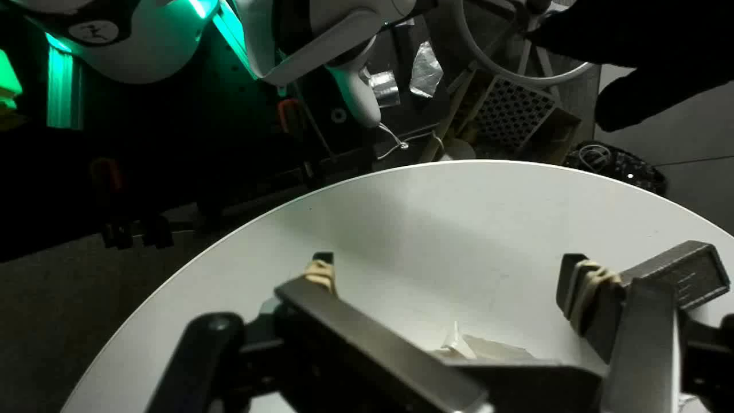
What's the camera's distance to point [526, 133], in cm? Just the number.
127.5

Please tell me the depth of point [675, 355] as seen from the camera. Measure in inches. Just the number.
3.5

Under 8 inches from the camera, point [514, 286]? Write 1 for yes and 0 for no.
0

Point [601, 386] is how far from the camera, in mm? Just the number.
86

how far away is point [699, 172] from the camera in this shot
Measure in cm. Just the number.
126.2

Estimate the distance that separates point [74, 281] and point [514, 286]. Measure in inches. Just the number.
57.5

